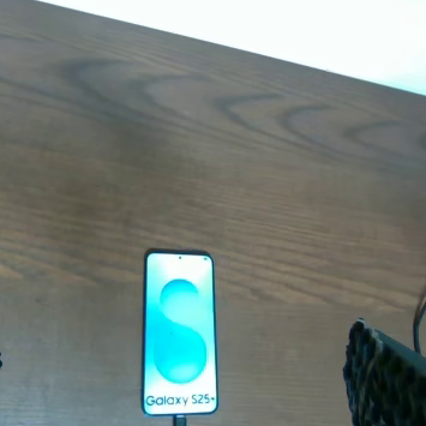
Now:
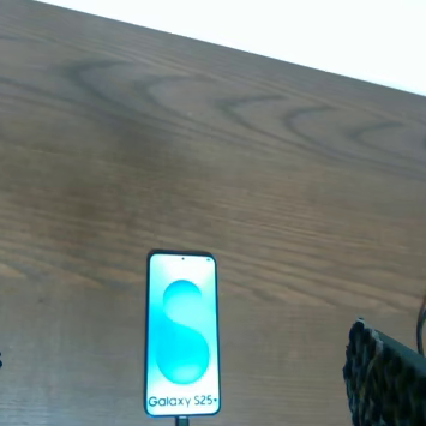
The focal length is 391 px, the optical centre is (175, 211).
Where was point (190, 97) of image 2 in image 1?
[187, 96]
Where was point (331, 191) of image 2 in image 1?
[328, 190]
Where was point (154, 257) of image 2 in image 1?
[151, 256]
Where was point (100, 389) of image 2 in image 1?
[97, 388]
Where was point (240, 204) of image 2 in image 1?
[237, 203]
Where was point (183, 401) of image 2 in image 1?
[180, 400]
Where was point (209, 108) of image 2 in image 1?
[206, 107]
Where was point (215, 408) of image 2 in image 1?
[212, 407]
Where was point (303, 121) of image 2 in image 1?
[299, 120]
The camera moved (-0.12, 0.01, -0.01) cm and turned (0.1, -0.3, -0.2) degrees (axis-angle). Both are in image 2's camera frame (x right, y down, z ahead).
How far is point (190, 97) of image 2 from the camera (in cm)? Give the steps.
Match in image 1: (187, 96)
Lens distortion: small
Corrected for the turn = (187, 96) rotated by (-0.1, 0.3, 0.2) degrees = (189, 97)
Parallax in x = 189 - 190 = -1 px, too small to triangulate
Depth by eye ≈ 50.7 cm
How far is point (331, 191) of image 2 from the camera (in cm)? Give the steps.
Match in image 1: (328, 190)
Lens distortion: small
Corrected for the turn = (328, 190) rotated by (-0.1, 0.3, 0.2) degrees = (330, 191)
Parallax in x = 330 - 331 = -1 px, too small to triangulate
Depth by eye ≈ 51.5 cm
